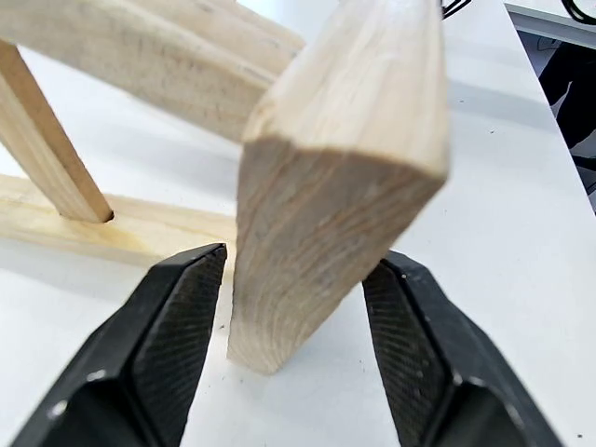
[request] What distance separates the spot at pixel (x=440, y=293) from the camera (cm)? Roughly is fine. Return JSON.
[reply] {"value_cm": 6}
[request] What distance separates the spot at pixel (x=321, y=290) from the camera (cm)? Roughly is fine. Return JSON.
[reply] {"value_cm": 7}
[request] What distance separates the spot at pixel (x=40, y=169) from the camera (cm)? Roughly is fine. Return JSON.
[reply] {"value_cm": 12}
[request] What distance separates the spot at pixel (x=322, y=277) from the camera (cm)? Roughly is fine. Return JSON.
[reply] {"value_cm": 7}
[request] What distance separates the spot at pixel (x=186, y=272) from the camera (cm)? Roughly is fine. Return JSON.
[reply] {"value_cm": 7}
